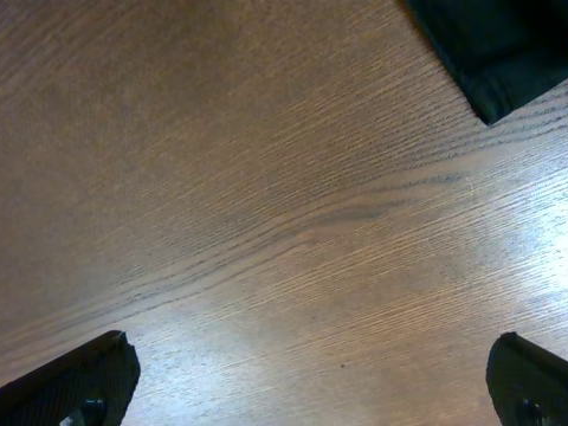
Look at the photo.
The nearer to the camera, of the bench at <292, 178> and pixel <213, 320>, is the bench at <292, 178>.
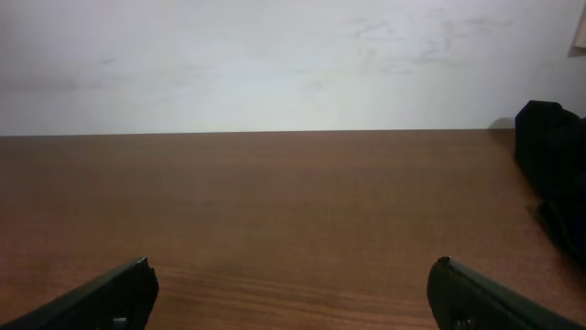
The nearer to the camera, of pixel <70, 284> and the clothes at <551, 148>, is pixel <70, 284>.
